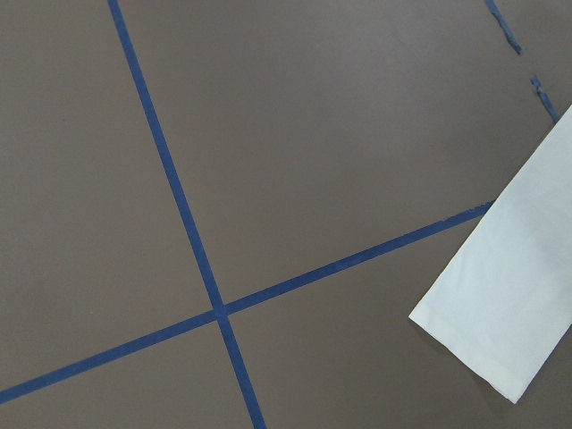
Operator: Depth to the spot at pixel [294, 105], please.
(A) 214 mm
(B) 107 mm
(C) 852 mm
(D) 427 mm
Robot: D
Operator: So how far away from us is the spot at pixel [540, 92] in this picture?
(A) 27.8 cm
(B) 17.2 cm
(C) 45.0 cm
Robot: C
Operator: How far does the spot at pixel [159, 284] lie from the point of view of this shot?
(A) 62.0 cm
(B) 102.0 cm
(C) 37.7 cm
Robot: C
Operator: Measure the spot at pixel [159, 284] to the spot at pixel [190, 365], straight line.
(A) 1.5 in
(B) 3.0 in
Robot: B
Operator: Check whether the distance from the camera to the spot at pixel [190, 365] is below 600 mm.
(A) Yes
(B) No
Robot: A
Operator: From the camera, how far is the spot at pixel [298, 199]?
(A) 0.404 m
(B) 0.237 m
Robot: A
